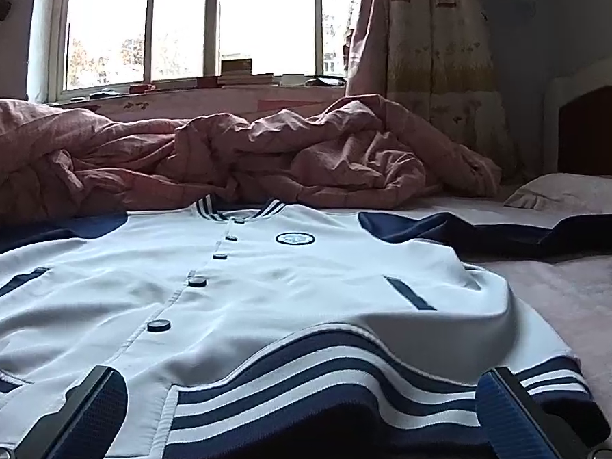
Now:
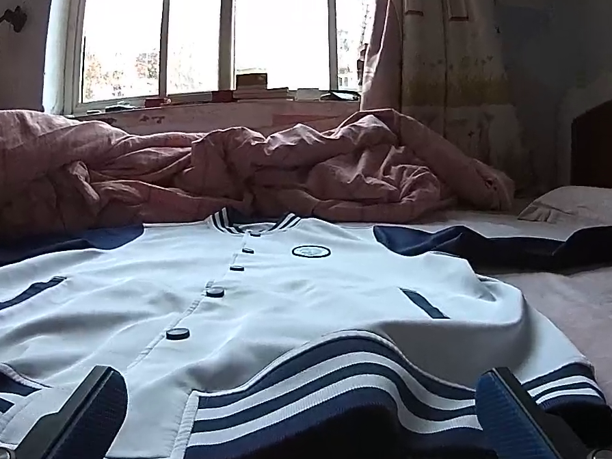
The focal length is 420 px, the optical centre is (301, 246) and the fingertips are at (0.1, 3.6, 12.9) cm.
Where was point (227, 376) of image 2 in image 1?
[206, 370]
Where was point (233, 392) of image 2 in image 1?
[213, 387]
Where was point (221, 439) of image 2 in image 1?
[200, 436]
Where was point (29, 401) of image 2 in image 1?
[9, 399]
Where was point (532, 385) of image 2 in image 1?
[519, 379]
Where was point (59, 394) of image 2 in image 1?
[41, 390]
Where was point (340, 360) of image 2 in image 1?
[321, 354]
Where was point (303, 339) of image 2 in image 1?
[284, 331]
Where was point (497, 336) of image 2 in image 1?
[482, 327]
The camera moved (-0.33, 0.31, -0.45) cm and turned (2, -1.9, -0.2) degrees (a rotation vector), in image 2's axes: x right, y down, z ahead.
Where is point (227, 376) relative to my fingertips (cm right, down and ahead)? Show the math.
In image 1: (206, 370)
Lens distortion: small
Corrected for the turn = (206, 370) rotated by (-2, 1.9, 0.2) degrees = (219, 385)
Shift in y = 385 − 376 = 9 px, too small to triangulate
Depth by eye ≈ 21.5 cm
Right of the camera ≈ -4.0 cm
Down from the camera ≈ 7.0 cm
From the fingertips = (right, down, depth) − fingertips = (-4.0, 7.0, 21.5) − (0.1, 3.6, 12.9) = (-4.1, 3.4, 8.6) cm
Between the fingers? no
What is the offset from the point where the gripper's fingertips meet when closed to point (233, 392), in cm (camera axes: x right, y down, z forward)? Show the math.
In image 1: (213, 387)
Lens distortion: small
Corrected for the turn = (213, 387) rotated by (-2, 1.9, 0.2) degrees = (226, 402)
Shift in y = 402 − 392 = 10 px
Pixels from centre = 402 − 246 = 156 px
Depth = (focal length × move down − pixels from centre × move ahead) ÷ shift = (420 × 0.31 − 156 × (-0.45)) ÷ 10 = (130.2 − (-70.2)) ÷ 10 = 200.4 ÷ 10 = 20.0 cm
Right of the camera ≈ -3.4 cm
Down from the camera ≈ 7.3 cm
From the fingertips = (right, down, depth) − fingertips = (-3.4, 7.3, 20.0) − (0.1, 3.6, 12.9) = (-3.5, 3.7, 7.1) cm
Between the fingers? no
